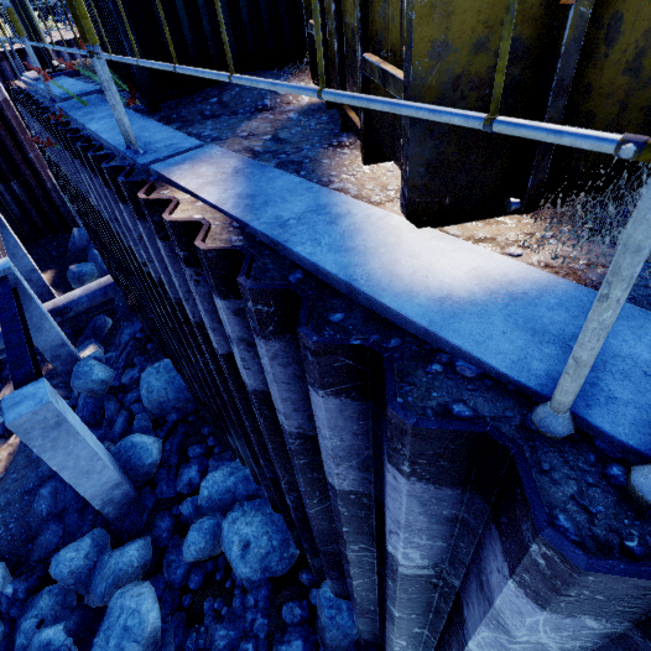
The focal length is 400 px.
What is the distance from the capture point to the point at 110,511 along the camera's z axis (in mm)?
7569

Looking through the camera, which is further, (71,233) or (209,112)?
(71,233)

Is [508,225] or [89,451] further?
[89,451]

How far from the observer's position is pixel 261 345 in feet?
7.04

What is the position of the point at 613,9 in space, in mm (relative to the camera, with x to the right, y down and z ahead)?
(1119, -1235, 1526)

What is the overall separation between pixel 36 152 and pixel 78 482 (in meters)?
15.2

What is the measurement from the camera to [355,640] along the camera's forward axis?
5.54 meters

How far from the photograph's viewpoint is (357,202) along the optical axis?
7.67ft

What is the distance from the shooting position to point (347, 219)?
2.20m

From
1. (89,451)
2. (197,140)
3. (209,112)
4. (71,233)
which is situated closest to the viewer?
(197,140)

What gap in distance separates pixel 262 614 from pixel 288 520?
145cm

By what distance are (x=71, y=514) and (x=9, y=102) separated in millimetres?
15278

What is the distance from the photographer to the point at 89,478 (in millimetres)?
6849

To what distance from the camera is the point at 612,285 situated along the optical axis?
0.87 m

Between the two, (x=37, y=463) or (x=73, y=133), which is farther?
(x=37, y=463)

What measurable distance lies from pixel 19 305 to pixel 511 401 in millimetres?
10229

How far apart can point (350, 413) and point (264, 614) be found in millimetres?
5467

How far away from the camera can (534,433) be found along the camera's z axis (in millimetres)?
1215

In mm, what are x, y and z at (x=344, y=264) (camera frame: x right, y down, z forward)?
(88, -296, 1885)

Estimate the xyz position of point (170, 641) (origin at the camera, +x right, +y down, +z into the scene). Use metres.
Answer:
(-2.37, 4.77, 6.16)

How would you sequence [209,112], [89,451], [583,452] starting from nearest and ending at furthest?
[583,452]
[209,112]
[89,451]

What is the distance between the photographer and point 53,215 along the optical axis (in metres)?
16.9

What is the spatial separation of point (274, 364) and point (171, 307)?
2.73 m
